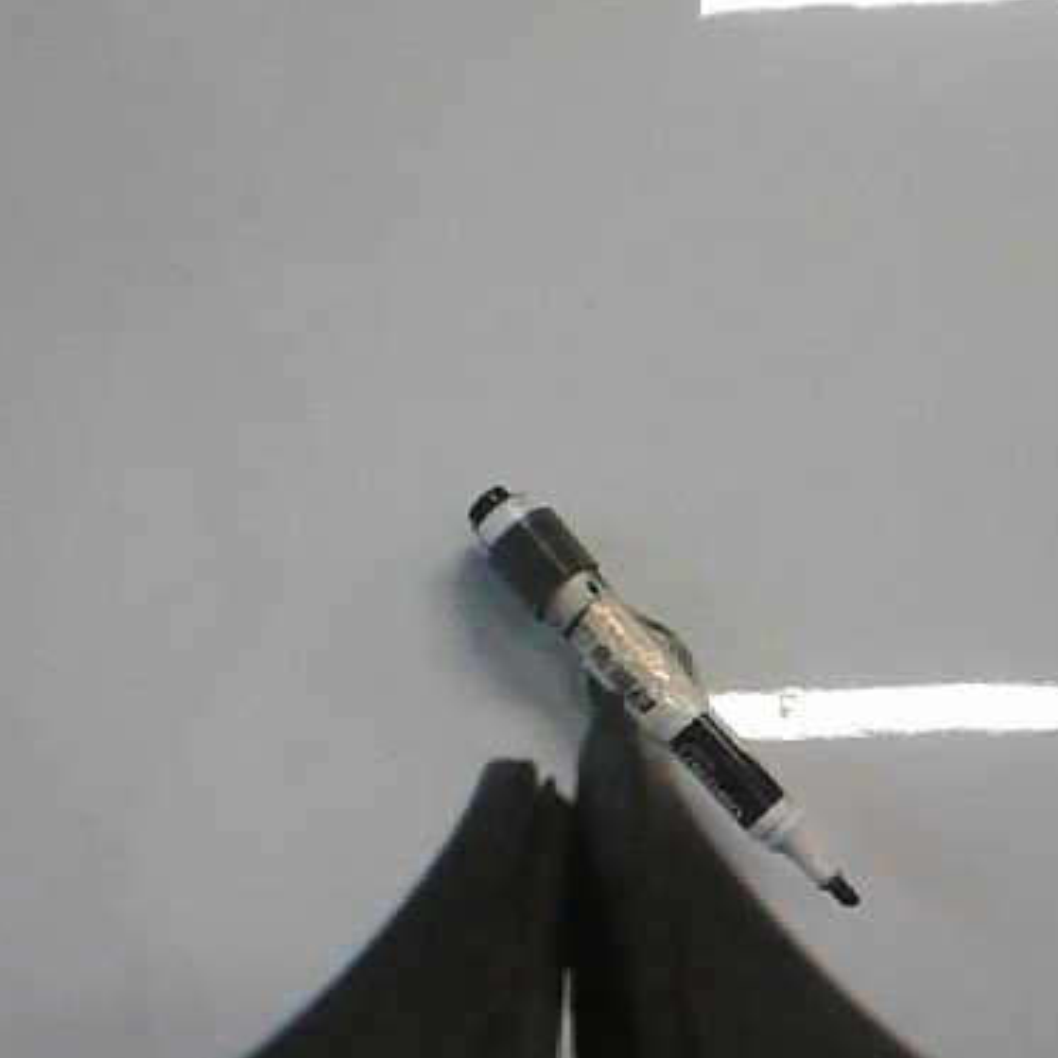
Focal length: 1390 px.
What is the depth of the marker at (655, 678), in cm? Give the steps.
True span ~ 12.4 cm
Opposite edges: (479, 498), (824, 852)
Span in pixels = sqrt((824 - 479)**2 + (852 - 498)**2) = 494 px
Distance from the camera = focal length * true span / span in pixels = 1390 * 12.4 / 494 = 34.9 cm
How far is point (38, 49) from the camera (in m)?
0.41
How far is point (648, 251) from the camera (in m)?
0.40
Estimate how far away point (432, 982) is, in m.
0.08
